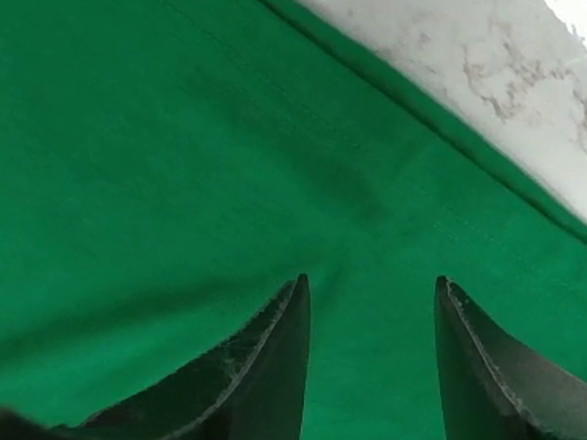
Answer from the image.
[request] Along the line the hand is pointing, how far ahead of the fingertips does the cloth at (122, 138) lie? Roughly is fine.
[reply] About 0.04 meters
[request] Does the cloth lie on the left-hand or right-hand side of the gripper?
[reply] Left
